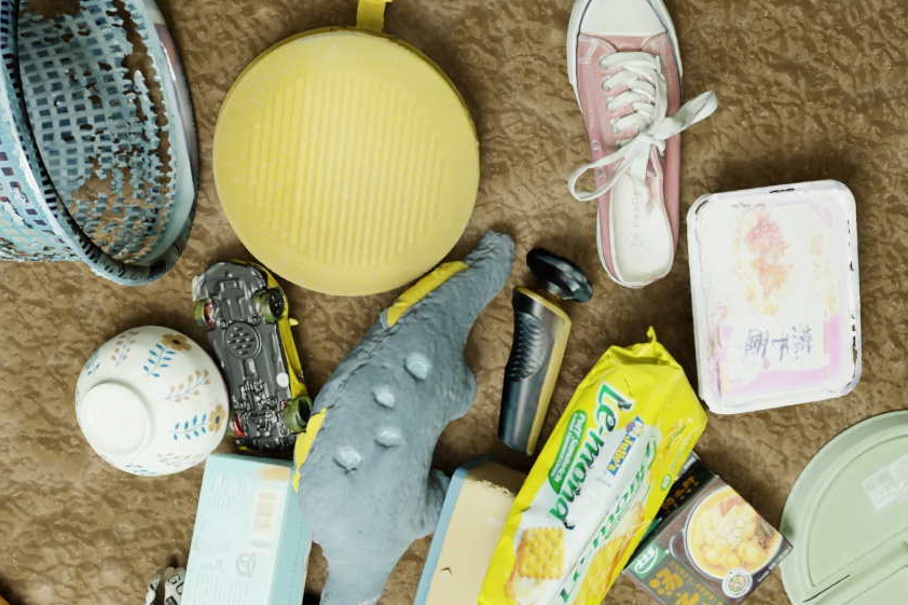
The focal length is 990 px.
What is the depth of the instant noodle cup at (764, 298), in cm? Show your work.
Edges: (771, 186), (771, 409)
Real span ≈ 17.8 cm
Span in the image = 409 - 186 = 223 px
Depth = focal length × real span / span in the image = 990 × 17.8 / 223 = 79.0 cm
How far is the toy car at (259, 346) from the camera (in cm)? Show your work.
Edges: (226, 261), (288, 452)
Real span ≈ 15.3 cm
Span in the image = √((288 - 226)² + (452 - 261)²) = 201 px
Depth = focal length × real span / span in the image = 990 × 15.3 / 201 = 75.4 cm
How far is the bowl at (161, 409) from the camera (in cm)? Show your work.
Edges: (75, 402), (229, 402)
Real span ≈ 11.3 cm
Span in the image = 229 - 75 = 154 px
Depth = focal length × real span / span in the image = 990 × 11.3 / 154 = 72.6 cm
